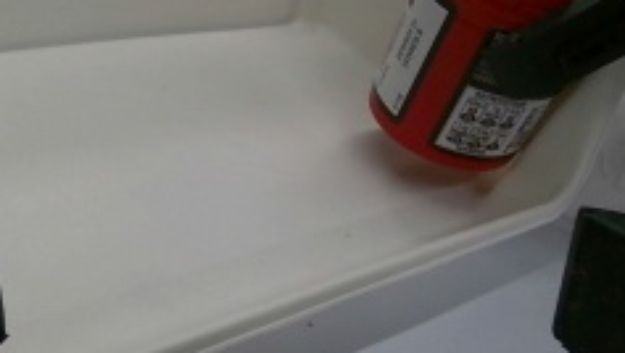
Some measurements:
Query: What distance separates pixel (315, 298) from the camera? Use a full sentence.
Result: The z-distance from the camera to pixel (315, 298) is 16.0 centimetres.
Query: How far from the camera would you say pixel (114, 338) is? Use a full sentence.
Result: Relative to the camera, pixel (114, 338) sits at a depth of 15.8 centimetres.
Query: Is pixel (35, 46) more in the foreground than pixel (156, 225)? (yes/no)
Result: no
